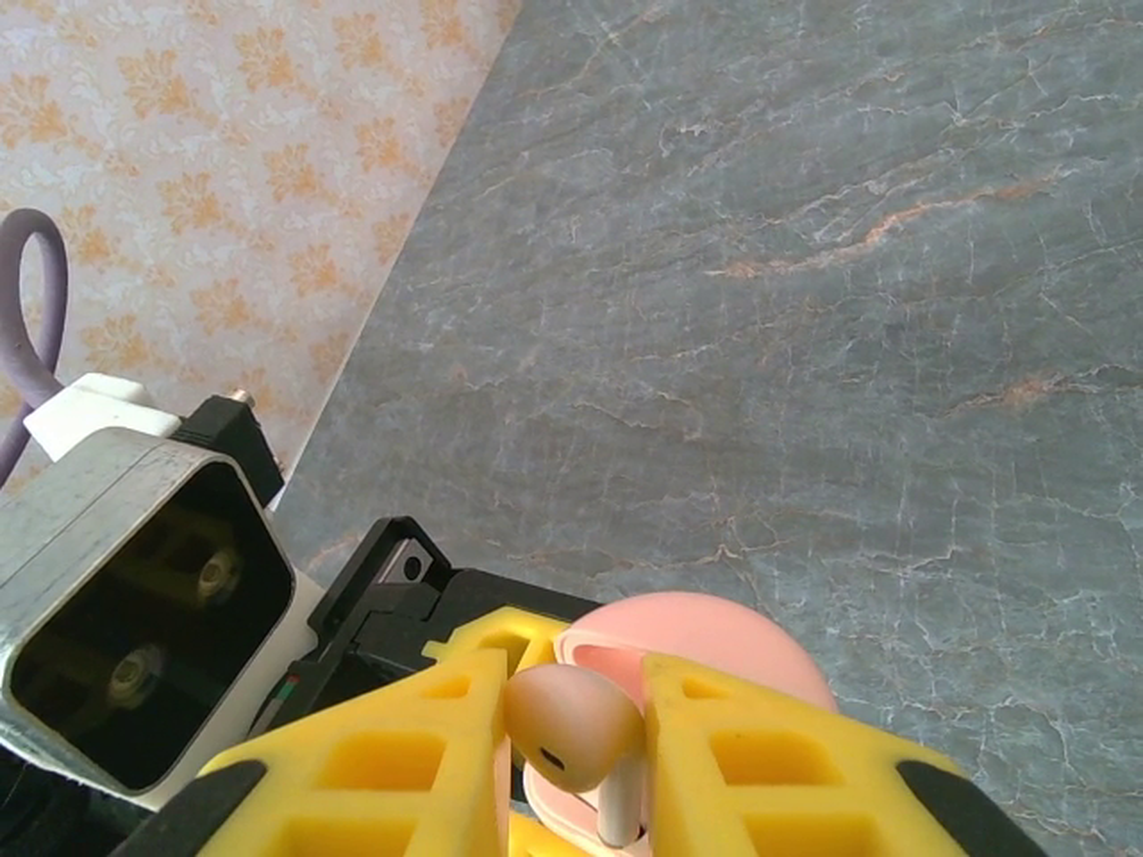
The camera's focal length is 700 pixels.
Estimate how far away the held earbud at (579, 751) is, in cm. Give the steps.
Real size ≈ 1.5 cm
Opposite edges: (548, 781), (633, 702)
Size in pixels = √((633 − 548)² + (781 − 702)²) = 116 px
Depth = focal length × real size ÷ size in pixels = 700 × 1.5 ÷ 116 = 9.1 cm
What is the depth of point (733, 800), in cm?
5.7
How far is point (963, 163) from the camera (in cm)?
34.0
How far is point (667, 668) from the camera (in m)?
0.083
